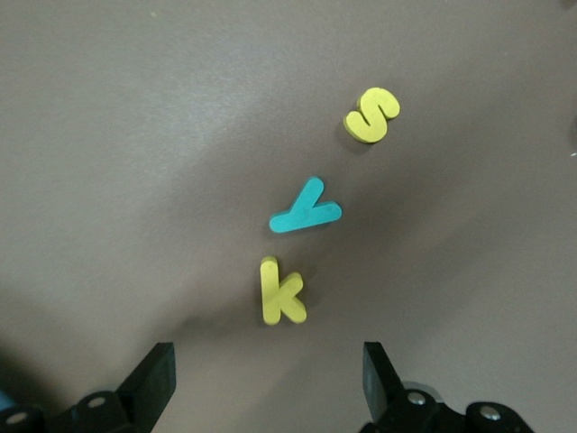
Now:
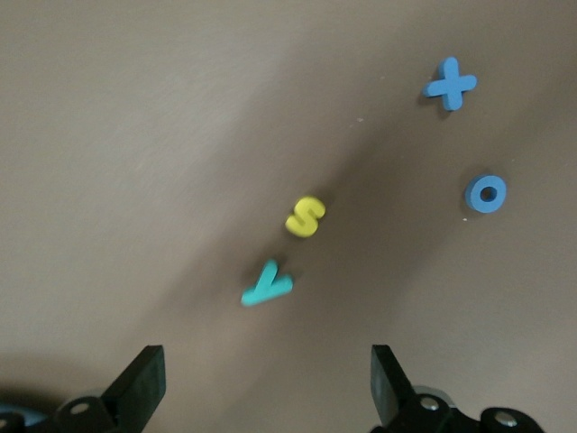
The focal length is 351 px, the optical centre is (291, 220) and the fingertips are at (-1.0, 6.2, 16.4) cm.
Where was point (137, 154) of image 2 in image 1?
out of view
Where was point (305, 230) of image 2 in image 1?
[370, 132]
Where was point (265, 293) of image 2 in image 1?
[303, 218]
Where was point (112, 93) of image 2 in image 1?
out of view
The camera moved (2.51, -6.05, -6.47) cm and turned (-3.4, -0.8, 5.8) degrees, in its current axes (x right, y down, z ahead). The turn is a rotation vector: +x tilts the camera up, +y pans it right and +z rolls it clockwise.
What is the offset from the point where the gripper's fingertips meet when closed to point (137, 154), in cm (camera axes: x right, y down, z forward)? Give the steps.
In image 1: out of view, so can't triangulate
Estimated depth ≈ 21.1 cm
Right of the camera = (x - centre x) × depth / focal length = (137 - 291) × 21.1 / 351 = -9.3 cm
Down from the camera = (y - centre y) × depth / focal length = (154 - 220) × 21.1 / 351 = -4.0 cm
From the fingertips = (right, down, depth) - fingertips = (-9.3, -4.0, 21.1) - (-1.0, 6.2, 16.4) = (-8.3, -10.2, 4.7) cm
Between the fingers? no
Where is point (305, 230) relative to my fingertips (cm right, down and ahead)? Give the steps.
In image 1: (370, 132)
Lens distortion: small
Without the rotation = (370, 132) rotated by (3.4, 0.8, -5.8) degrees = (366, 101)
Disparity in y = 101 - 230 = -129 px
Pixels from centre = 101 - 220 = -119 px
Depth = (focal length × move down - pixels from centre × move ahead) / disparity = (351 × (-6.05) - (-119) × (-6.47)) / (-129) = (-2123.55 - 769.93) / (-129) = -2893.48 / (-129) = 22.4 cm
Right of the camera = (x - centre x) × depth / focal length = (305 - 291) × 22.4 / 351 = 0.9 cm
Down from the camera = (y - centre y) × depth / focal length = (230 - 220) × 22.4 / 351 = 0.6 cm
From the fingertips = (right, down, depth) - fingertips = (0.9, 0.6, 22.4) - (-1.0, 6.2, 16.4) = (1.9, -5.6, 6.0) cm
Between the fingers? no
